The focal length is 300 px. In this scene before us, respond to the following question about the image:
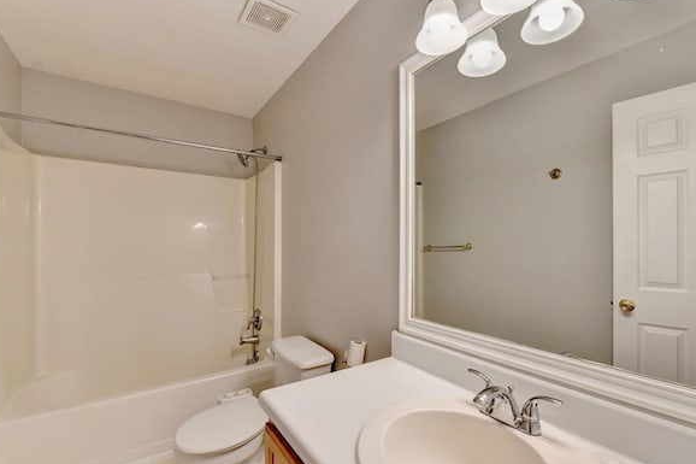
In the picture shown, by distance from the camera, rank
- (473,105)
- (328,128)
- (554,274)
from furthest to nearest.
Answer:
(328,128) → (473,105) → (554,274)

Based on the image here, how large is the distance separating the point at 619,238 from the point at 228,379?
75.8 inches

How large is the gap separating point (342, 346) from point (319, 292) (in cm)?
34

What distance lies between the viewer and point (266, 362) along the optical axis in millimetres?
1955

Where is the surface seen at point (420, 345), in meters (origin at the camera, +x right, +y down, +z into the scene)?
(0.24, 0.38, 1.00)

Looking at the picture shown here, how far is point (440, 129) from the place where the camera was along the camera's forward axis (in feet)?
3.59

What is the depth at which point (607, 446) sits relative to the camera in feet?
1.92

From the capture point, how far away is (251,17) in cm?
156

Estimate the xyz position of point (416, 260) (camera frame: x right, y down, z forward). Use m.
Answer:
(0.26, 0.11, 1.13)

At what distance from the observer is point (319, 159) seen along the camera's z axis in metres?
1.72

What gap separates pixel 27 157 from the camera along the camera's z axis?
188 centimetres

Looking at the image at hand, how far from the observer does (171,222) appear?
2400mm

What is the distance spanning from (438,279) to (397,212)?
0.30m

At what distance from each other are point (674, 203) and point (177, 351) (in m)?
2.71

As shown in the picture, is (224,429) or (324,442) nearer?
(324,442)

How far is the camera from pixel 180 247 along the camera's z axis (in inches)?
95.3

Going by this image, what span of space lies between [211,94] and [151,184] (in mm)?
832

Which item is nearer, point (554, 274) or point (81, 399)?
point (554, 274)

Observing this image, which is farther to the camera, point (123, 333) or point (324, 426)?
point (123, 333)

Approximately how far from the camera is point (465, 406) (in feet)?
2.37

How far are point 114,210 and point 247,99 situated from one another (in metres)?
1.28

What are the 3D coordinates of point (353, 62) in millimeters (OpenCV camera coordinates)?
(26, -806, 1470)

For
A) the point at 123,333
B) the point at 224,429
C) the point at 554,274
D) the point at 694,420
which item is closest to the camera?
the point at 694,420
